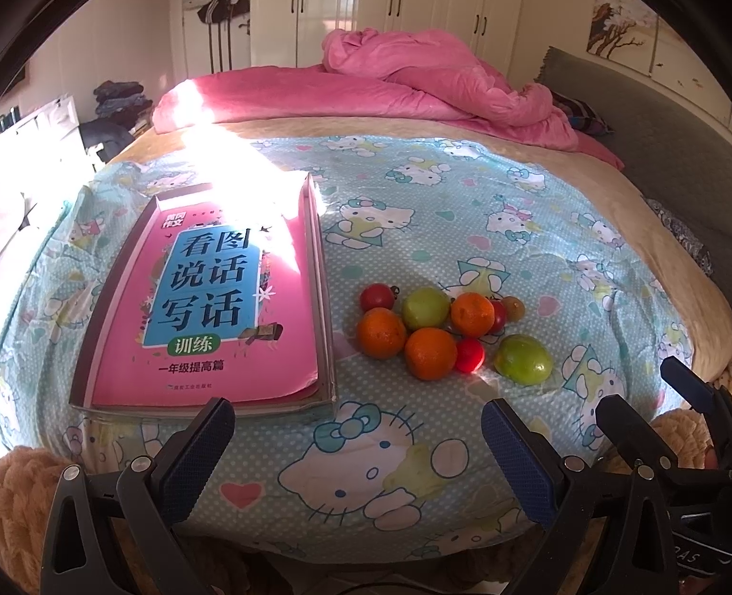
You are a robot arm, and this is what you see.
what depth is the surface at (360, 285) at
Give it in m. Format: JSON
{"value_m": 0.281}

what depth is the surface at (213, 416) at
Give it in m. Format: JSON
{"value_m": 0.087}

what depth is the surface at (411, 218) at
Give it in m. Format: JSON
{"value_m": 0.365}

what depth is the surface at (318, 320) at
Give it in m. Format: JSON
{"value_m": 0.232}

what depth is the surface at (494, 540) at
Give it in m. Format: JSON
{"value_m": 0.188}

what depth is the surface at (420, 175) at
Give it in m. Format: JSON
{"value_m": 0.453}

